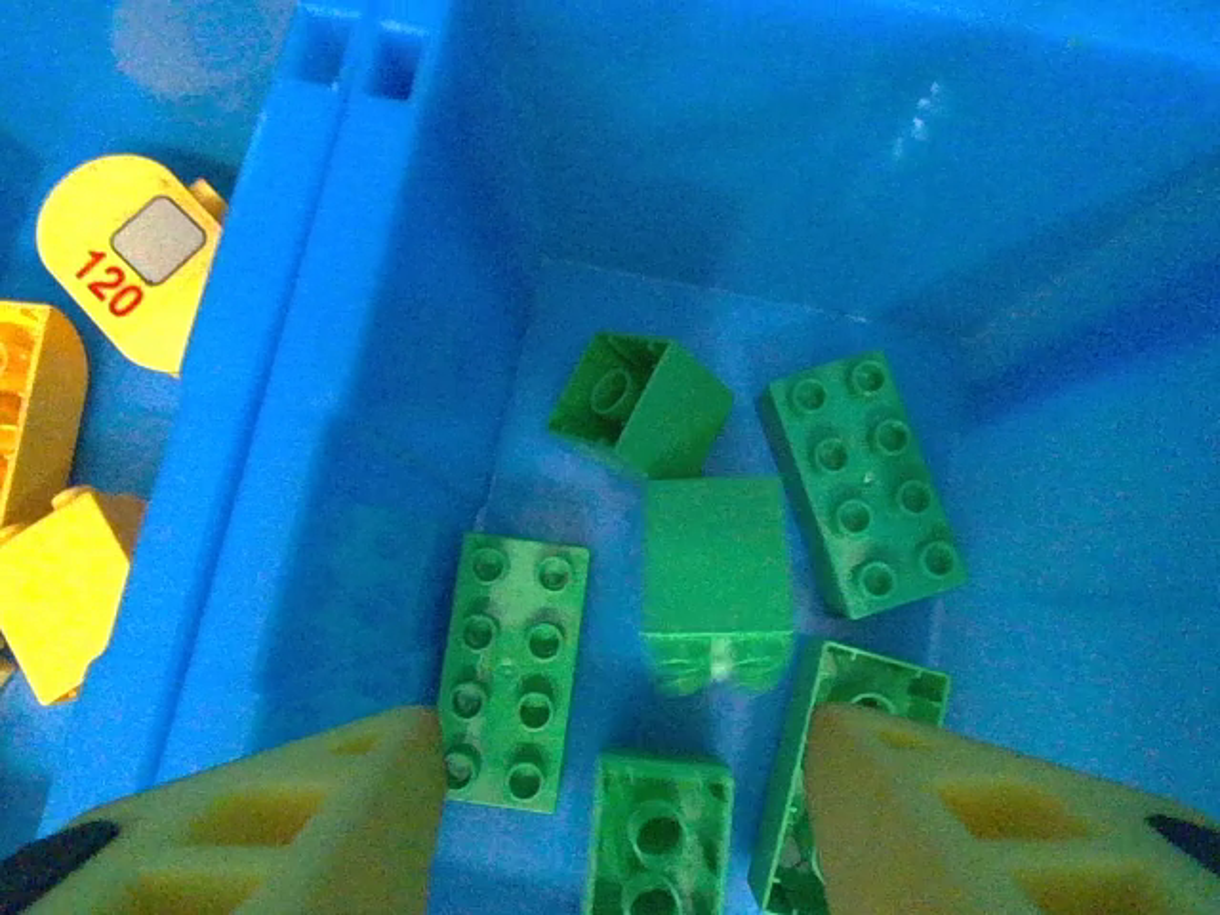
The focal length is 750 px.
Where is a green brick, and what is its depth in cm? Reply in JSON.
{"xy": [519, 591], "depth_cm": 18.4}
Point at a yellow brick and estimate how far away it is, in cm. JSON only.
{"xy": [65, 563], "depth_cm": 17.2}
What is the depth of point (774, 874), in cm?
17.2
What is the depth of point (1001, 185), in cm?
14.3
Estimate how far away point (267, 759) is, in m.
0.07
